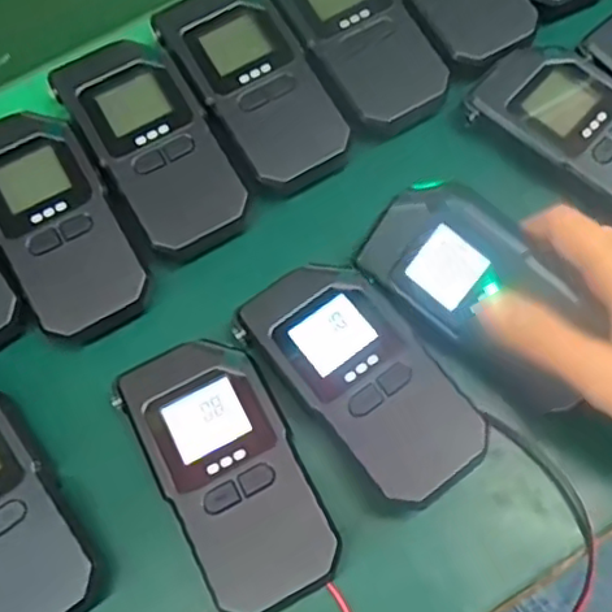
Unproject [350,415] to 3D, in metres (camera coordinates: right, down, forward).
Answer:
(0.019, 0.046, 0.307)

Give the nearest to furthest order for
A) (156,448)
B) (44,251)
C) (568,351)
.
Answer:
1. (568,351)
2. (156,448)
3. (44,251)

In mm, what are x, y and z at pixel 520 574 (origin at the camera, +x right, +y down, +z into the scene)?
(91, 114, 308)

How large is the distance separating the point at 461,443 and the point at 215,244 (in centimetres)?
14.9

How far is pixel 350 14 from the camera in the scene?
1.240 feet

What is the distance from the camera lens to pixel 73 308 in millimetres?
338

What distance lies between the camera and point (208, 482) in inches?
11.99

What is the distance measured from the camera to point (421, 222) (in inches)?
12.45

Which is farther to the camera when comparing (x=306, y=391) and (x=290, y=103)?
(x=290, y=103)

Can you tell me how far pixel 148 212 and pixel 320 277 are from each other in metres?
0.087

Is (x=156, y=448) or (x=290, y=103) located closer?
(x=156, y=448)

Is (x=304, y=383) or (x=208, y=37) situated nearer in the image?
(x=304, y=383)

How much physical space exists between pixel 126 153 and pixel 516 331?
0.201 m

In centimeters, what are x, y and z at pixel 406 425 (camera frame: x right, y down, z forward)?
(4.2, 5.0, 30.4)

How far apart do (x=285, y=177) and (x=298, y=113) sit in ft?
0.113

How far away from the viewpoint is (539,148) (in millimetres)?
353

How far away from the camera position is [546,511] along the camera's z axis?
1.033ft

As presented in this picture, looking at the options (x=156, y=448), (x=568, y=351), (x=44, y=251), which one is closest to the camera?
(x=568, y=351)

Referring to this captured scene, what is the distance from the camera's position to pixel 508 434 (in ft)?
1.070

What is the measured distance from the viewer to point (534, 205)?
1.201 feet

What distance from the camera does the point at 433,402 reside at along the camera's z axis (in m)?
0.306

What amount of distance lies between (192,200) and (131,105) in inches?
2.32

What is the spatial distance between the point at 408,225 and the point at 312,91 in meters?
0.095
